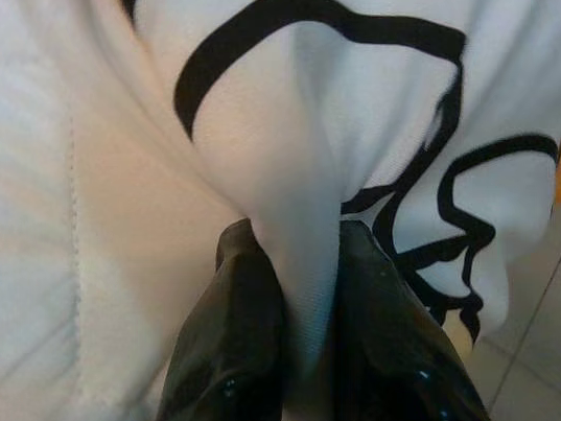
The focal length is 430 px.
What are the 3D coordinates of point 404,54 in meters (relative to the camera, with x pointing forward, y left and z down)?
(0.083, -0.024, -0.030)

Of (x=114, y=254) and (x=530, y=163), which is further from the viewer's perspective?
(x=530, y=163)

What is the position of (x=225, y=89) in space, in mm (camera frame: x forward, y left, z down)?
(68, 9, -19)

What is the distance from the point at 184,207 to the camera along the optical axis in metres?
0.094

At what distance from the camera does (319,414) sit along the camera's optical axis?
7.3cm

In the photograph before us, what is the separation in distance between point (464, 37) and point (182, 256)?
0.077 m

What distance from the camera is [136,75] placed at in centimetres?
7.8

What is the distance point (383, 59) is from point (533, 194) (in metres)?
0.071

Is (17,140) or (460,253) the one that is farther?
(460,253)

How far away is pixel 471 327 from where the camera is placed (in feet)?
0.416

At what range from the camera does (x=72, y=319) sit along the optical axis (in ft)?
0.314

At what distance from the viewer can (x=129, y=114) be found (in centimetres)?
8.5

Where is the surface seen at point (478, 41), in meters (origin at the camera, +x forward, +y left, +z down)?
(0.091, -0.042, -0.036)

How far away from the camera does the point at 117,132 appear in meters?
0.090

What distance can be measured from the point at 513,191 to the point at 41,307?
124mm

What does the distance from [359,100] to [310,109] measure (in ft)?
0.045

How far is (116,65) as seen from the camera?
79mm

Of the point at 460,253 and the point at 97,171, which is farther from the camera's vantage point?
the point at 460,253

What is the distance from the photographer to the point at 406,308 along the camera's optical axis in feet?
0.207

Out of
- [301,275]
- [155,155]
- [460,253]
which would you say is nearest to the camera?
[301,275]

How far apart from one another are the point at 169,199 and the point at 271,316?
0.044 m

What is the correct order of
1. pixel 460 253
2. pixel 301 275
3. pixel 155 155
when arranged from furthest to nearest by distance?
pixel 460 253 → pixel 155 155 → pixel 301 275
